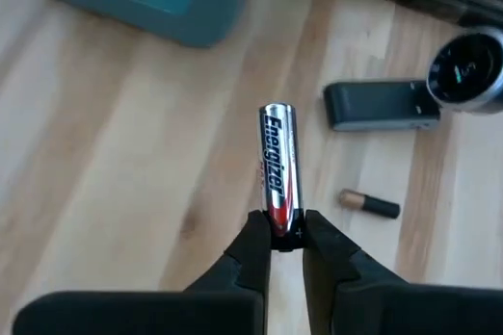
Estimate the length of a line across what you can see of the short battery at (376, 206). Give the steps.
Actual size ≈ 5.2 cm
Opposite edges: (338, 196), (399, 213)
Size in pixels = √((399 − 338)² + (213 − 196)²) = 63 px
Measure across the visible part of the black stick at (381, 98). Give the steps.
Actual size ≈ 4.3 cm
Opposite edges: (381, 80), (382, 129)
Size in pixels = √((382 − 381)² + (129 − 80)²) = 49 px
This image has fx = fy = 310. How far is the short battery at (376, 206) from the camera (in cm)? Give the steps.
Distance from the camera = focal length × actual size ÷ size in pixels = 310 × 5.2 ÷ 63 = 25.6 cm
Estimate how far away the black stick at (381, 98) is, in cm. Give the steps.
Distance from the camera = focal length × actual size ÷ size in pixels = 310 × 4.3 ÷ 49 = 27.2 cm
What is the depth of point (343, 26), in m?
0.312
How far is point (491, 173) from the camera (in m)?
0.288
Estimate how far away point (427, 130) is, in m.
0.292
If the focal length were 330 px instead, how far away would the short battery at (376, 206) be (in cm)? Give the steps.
Distance from the camera = focal length × actual size ÷ size in pixels = 330 × 5.2 ÷ 63 = 27.2 cm
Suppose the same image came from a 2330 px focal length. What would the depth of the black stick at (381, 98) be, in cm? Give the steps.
Distance from the camera = focal length × actual size ÷ size in pixels = 2330 × 4.3 ÷ 49 = 204.5 cm
